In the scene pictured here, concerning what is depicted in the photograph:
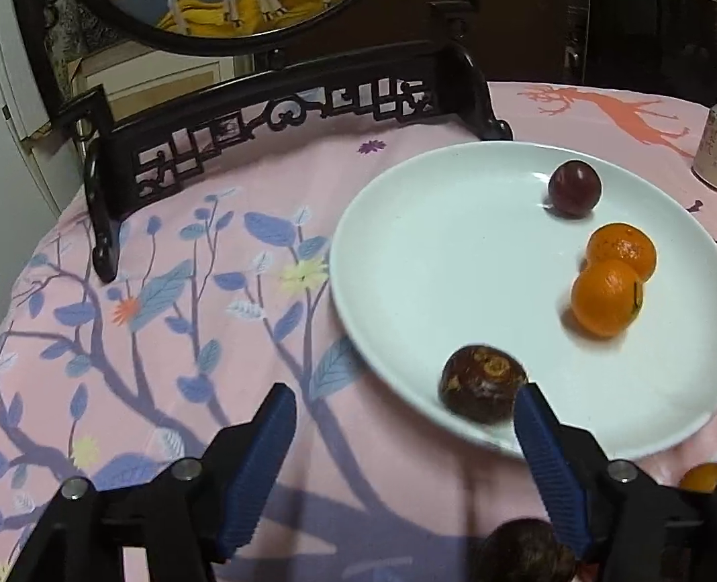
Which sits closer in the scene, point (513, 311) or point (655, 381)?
point (655, 381)

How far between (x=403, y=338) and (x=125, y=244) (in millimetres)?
262

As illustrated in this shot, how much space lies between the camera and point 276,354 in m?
0.227

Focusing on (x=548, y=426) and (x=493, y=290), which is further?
(x=493, y=290)

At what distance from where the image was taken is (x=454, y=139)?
378 millimetres

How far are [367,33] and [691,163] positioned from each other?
0.856 meters

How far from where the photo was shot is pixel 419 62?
1.157 feet

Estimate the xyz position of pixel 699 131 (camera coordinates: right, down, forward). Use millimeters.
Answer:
(453, -217, 383)

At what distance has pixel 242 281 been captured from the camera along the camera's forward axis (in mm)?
266

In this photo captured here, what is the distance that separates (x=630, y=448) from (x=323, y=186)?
0.953 feet

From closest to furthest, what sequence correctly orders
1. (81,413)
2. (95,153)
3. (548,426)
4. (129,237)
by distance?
(548,426) → (81,413) → (95,153) → (129,237)

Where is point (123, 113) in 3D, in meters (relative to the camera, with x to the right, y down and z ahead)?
(-0.723, -0.521, 1.018)

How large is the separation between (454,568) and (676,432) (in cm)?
11.1

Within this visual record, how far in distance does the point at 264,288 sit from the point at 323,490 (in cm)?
13.6

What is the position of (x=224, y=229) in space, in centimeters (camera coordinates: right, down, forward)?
(-10.4, -4.6, 30.4)

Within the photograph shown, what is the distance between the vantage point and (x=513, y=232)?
0.268 meters

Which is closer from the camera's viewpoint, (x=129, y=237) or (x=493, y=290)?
(x=493, y=290)

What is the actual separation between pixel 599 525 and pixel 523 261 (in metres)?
0.211

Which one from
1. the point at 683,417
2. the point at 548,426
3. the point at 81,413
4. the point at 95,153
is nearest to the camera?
the point at 548,426

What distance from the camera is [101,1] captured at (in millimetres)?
206

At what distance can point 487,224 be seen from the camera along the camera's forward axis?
276mm

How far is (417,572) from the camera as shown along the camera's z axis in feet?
0.464

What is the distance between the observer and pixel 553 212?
279 mm
